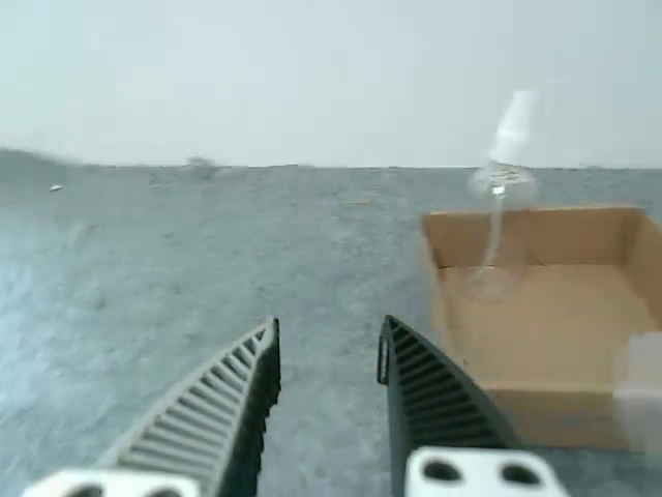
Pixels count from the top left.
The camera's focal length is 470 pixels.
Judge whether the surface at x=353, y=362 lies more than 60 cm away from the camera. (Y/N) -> N
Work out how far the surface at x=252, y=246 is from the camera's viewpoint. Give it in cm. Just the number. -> 41.3
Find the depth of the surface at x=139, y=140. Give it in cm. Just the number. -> 54.5
